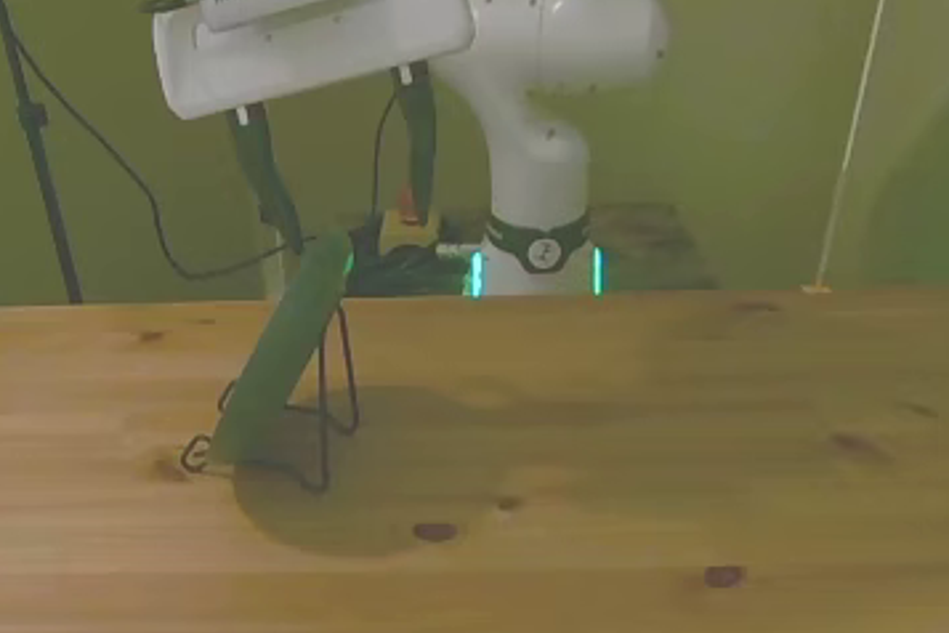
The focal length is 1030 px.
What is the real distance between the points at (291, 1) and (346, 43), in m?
0.043
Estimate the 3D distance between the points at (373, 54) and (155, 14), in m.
0.138
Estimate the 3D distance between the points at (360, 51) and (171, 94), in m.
0.126
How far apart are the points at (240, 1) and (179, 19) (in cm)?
4.1
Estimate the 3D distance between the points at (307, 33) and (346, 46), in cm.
2.6
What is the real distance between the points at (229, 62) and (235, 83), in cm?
1.3
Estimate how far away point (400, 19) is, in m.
0.614
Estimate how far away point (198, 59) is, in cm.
64.7
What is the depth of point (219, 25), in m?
0.640
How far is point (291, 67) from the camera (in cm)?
63.6
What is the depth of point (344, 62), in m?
0.628
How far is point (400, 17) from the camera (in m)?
0.613
